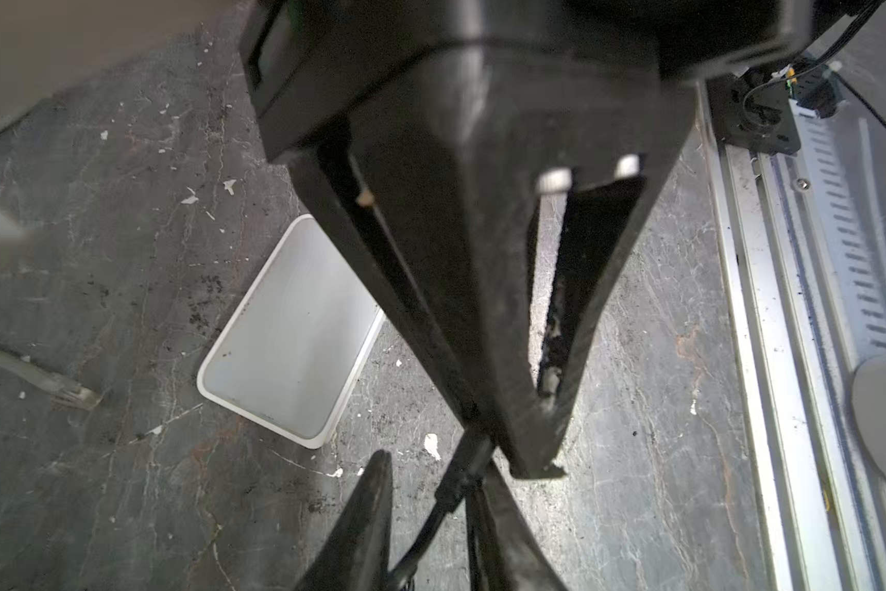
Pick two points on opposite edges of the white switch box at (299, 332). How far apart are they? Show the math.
Physical size ≈ 8.0 cm
Edge pixels: (243, 297), (361, 371)
Size in pixels = √((361 − 243)² + (371 − 297)²) = 139 px
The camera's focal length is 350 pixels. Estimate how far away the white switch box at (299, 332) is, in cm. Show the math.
Distance = focal length × physical size ÷ size in pixels = 350 × 8.0 ÷ 139 = 20.1 cm
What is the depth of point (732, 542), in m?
0.19
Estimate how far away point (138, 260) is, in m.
0.20
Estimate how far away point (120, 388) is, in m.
0.18
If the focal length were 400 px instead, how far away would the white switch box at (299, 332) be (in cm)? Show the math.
Distance = focal length × physical size ÷ size in pixels = 400 × 8.0 ÷ 139 = 23.0 cm
